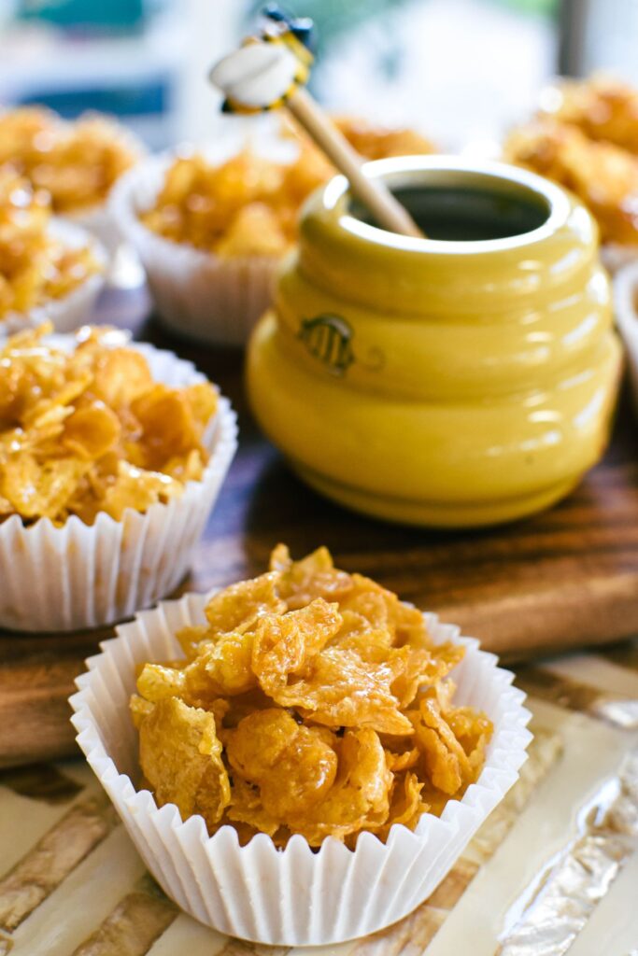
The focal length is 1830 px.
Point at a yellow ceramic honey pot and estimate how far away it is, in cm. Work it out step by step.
Location: (440, 346)
Edges: (305, 478), (584, 208)
Size in the image = √((584 − 305)² + (478 − 208)²) = 388 px
Physical size ≈ 8.5 cm
Distance = focal length × physical size ÷ size in the image = 1830 × 8.5 ÷ 388 = 40.1 cm
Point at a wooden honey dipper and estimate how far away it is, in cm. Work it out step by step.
Location: (284, 87)
Edges: (244, 43), (412, 236)
Size in the image = √((412 − 244)² + (236 − 43)²) = 256 px
Physical size ≈ 5.5 cm
Distance = focal length × physical size ÷ size in the image = 1830 × 5.5 ÷ 256 = 39.3 cm
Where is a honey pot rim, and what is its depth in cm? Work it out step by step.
Location: (447, 169)
Edges: (304, 206), (583, 206)
Size in the image = 583 − 304 = 279 px
Physical size ≈ 6.3 cm
Distance = focal length × physical size ÷ size in the image = 1830 × 6.3 ÷ 279 = 41.3 cm
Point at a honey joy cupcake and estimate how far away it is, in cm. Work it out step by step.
Location: (301, 749)
Edges: (75, 725), (518, 767)
Size in the image = √((518 − 75)² + (767 − 725)²) = 445 px
Physical size ≈ 8.0 cm
Distance = focal length × physical size ÷ size in the image = 1830 × 8.0 ÷ 445 = 32.9 cm
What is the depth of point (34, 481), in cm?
37.3
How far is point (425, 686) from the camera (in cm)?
34.2
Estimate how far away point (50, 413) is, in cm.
37.4
